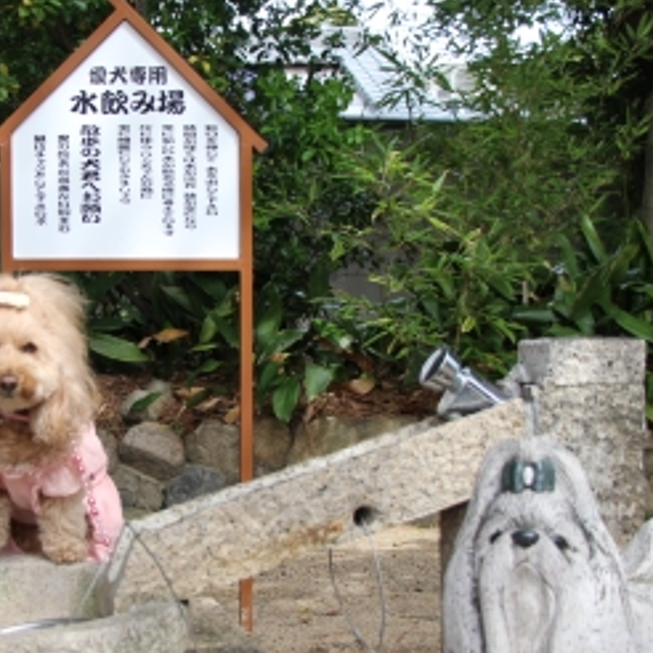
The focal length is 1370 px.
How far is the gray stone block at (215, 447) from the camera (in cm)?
735.5
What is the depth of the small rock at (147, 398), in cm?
748.0
